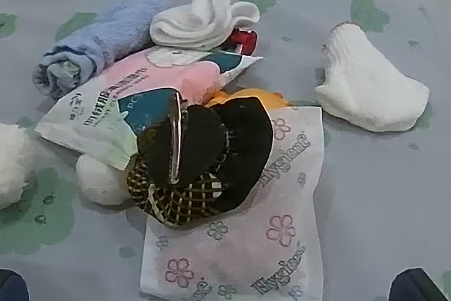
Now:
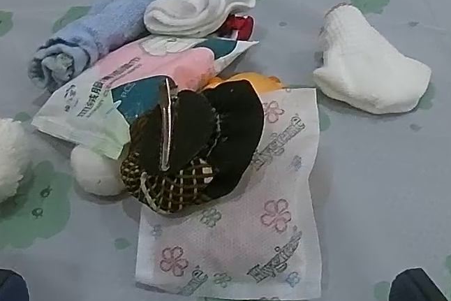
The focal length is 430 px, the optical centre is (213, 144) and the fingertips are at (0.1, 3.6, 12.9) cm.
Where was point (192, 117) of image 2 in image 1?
[202, 132]
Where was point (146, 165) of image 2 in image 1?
[154, 177]
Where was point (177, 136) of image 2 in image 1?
[187, 150]
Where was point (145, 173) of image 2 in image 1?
[153, 185]
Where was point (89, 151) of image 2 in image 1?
[95, 161]
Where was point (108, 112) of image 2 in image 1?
[115, 122]
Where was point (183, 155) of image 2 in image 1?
[193, 169]
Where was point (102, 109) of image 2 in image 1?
[108, 119]
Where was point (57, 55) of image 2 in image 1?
[63, 62]
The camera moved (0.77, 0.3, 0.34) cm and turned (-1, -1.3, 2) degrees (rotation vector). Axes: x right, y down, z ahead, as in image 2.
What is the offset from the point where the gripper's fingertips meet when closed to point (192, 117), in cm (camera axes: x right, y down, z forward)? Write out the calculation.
In image 1: (202, 132)
Lens distortion: small
Corrected for the turn = (202, 132) rotated by (1, 1.3, -2) degrees = (211, 125)
Shift in x = 211 - 192 = 19 px
Pixels from centre = 211 - 213 = -2 px
Depth = (focal length * move right - pixels from centre * move ahead) / shift = (430 * 0.77 - (-2) * 0.34) / 19 = (331.1 - (-0.68)) / 19 = 331.78 / 19 = 17.5 cm
Right of the camera = (x - centre x) * depth / focal length = (192 - 213) * 17.5 / 430 = -0.9 cm
Down from the camera = (y - centre y) * depth / focal length = (117 - 144) * 17.5 / 430 = -1.1 cm
Offset = (right, down, depth) - fingertips = (-0.9, -1.1, 17.5) - (0.1, 3.6, 12.9) = (-1.0, -4.7, 4.6) cm
Is that point where the fingertips would close? no
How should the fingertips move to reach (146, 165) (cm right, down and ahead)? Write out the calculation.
In image 1: (154, 177)
Lens distortion: small
Corrected for the turn = (154, 177) rotated by (1, 1.3, -2) degrees = (165, 171)
Shift in x = 165 - 146 = 19 px
Pixels from centre = 165 - 213 = -48 px
Depth = (focal length * move right - pixels from centre * move ahead) / shift = (430 * 0.77 - (-48) * 0.34) / 19 = (331.1 - (-16.32)) / 19 = 347.42 / 19 = 18.3 cm
Right of the camera = (x - centre x) * depth / focal length = (146 - 213) * 18.3 / 430 = -2.9 cm
Down from the camera = (y - centre y) * depth / focal length = (165 - 144) * 18.3 / 430 = 0.9 cm
Offset = (right, down, depth) - fingertips = (-2.9, 0.9, 18.3) - (0.1, 3.6, 12.9) = (-3.0, -2.7, 5.4) cm
Is that point where the fingertips would close? no
